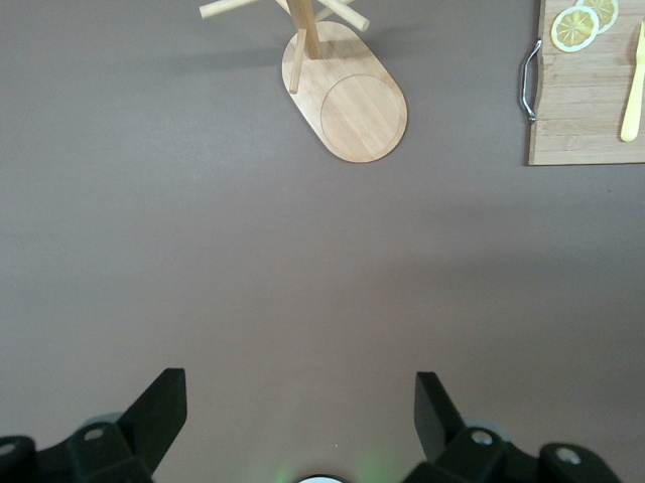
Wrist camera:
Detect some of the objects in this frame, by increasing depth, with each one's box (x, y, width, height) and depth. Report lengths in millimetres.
- lemon slice: [551, 5, 49, 47]; 536 mm
- wooden cutting board: [529, 0, 116, 165]; 559 mm
- wooden mug rack: [200, 0, 207, 163]; 579 mm

